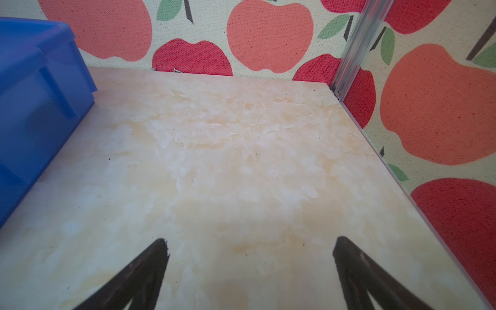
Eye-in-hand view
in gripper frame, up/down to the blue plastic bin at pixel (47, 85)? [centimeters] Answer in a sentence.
The up/down offset of the blue plastic bin at pixel (47, 85) from the tool axis, in the gripper's own frame, is 6.0cm up.
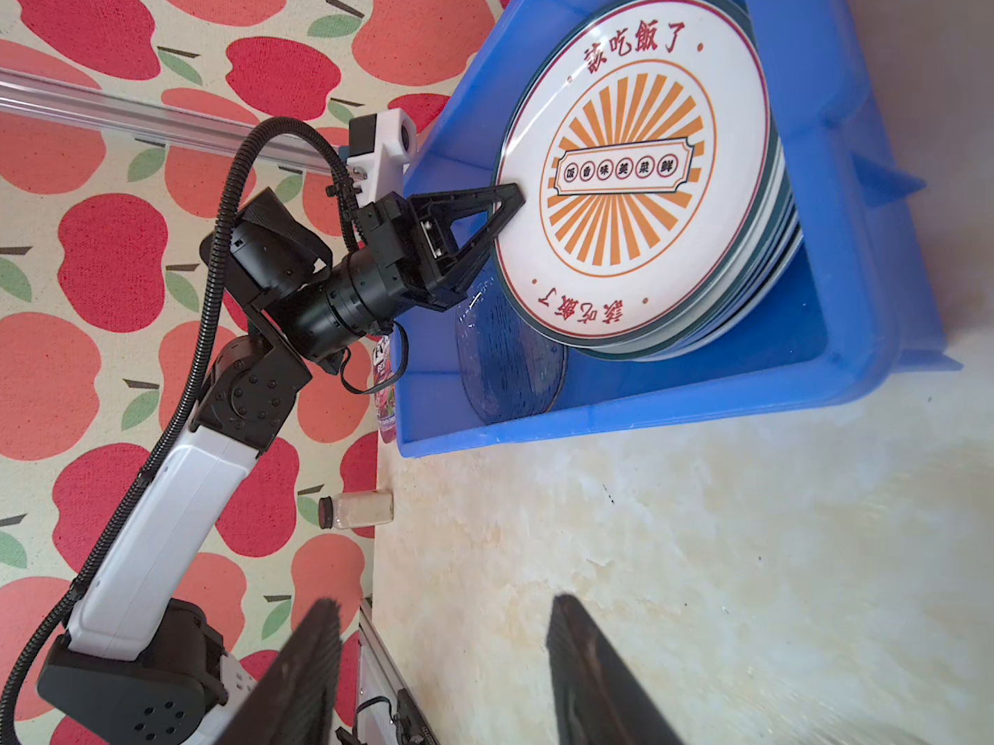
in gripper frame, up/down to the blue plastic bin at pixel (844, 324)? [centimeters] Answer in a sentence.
The up/down offset of the blue plastic bin at pixel (844, 324) from the tool axis, in the gripper's own frame, is 3.7cm up.
